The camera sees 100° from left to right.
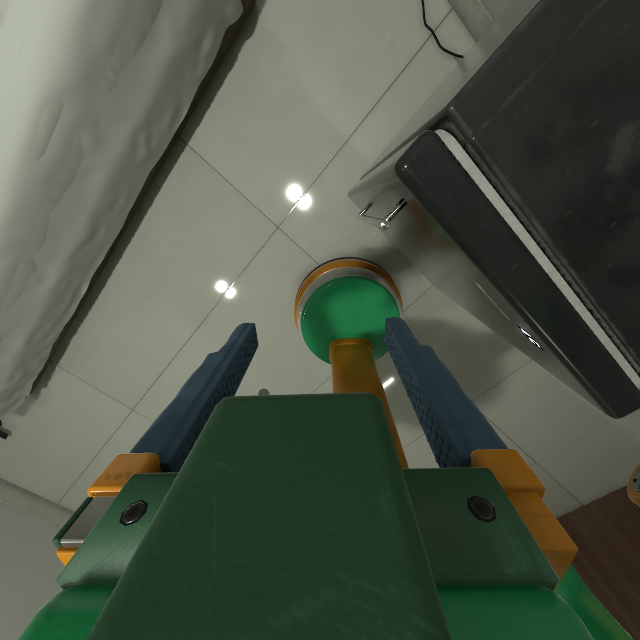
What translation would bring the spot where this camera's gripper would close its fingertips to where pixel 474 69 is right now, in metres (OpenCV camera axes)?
(0.154, -0.257, 0.095)

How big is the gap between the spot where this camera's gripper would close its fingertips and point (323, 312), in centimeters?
74.1

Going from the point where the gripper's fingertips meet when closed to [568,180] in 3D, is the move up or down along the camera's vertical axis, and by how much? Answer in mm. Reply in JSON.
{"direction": "up", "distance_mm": 148}

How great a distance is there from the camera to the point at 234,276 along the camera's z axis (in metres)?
1.071

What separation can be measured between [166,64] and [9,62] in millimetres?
276

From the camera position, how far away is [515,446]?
1401mm

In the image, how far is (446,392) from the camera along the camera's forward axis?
3.76 inches

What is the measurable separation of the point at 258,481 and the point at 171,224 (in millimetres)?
1175

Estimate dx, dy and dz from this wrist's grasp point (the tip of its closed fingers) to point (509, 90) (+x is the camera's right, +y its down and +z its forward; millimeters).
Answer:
(171, -215, 71)

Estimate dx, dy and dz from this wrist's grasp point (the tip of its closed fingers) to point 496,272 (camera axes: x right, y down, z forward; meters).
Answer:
(0.206, -0.063, 0.140)

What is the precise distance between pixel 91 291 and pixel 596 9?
1.493 m

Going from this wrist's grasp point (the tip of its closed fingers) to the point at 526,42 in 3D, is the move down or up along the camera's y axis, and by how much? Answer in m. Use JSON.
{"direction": "up", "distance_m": 0.245}

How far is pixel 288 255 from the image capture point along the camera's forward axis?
40.67 inches

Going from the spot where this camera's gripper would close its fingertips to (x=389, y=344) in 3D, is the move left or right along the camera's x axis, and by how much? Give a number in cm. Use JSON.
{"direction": "right", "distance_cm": 4.0}

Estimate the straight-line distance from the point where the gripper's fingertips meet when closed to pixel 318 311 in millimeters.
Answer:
740

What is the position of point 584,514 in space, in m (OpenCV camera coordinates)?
(1.537, 1.130, 1.536)

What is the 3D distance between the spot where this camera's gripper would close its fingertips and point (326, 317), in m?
0.748

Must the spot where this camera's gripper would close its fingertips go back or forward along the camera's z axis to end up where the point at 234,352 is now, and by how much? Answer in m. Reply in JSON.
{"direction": "back", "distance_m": 0.036}

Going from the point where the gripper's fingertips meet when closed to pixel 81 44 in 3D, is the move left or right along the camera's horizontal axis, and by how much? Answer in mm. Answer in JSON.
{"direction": "left", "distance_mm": 429}

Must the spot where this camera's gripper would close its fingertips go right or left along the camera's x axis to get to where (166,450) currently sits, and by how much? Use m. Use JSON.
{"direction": "left", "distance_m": 0.046}
